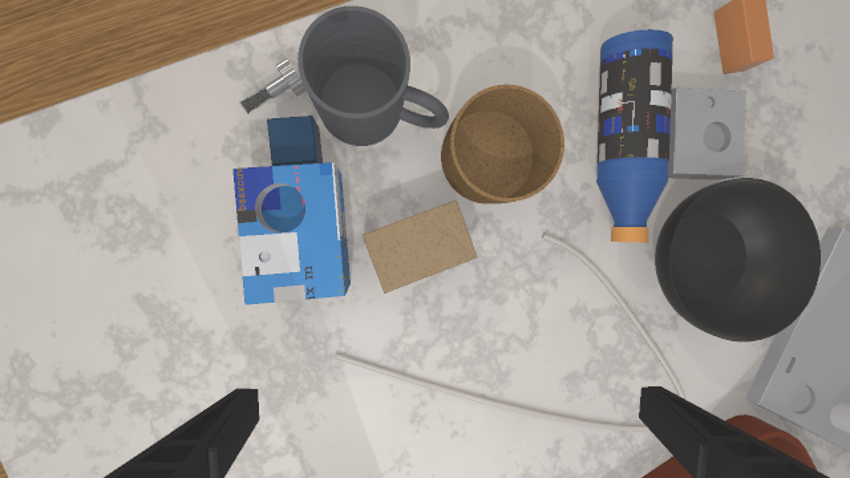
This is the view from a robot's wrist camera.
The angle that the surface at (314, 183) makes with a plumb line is 90 deg.
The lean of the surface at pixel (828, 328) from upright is 90 deg.
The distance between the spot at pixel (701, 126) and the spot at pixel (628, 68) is 9 centimetres.
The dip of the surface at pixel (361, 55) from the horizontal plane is 90 deg.
